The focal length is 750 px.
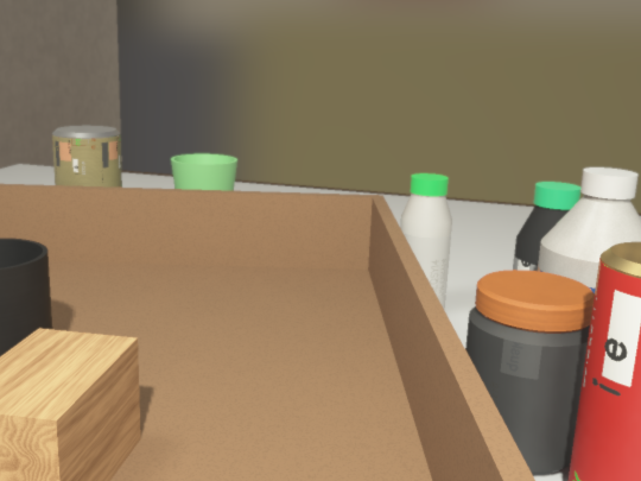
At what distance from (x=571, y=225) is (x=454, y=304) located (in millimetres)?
225

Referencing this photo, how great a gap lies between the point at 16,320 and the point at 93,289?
19.6cm

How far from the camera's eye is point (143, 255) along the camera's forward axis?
0.718 m

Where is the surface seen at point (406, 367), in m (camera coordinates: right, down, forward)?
(0.055, 0.081, 0.480)

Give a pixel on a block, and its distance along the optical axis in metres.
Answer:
(39, 428), 0.314 metres

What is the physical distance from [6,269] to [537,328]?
0.988 feet

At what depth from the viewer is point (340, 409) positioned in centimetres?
45.6

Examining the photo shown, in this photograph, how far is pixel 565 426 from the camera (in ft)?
1.279

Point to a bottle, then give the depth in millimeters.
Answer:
(430, 228), 602 millimeters

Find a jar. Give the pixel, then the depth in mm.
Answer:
(533, 358), 377 mm

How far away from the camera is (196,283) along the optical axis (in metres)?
0.670

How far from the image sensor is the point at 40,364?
36.3 cm

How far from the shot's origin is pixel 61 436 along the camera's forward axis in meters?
0.317

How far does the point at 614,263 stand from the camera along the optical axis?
12.88 inches

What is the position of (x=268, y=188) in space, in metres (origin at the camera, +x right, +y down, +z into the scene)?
(-0.076, -0.077, 1.102)

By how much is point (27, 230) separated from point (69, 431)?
16.87 inches

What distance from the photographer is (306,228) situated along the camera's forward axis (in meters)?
0.716
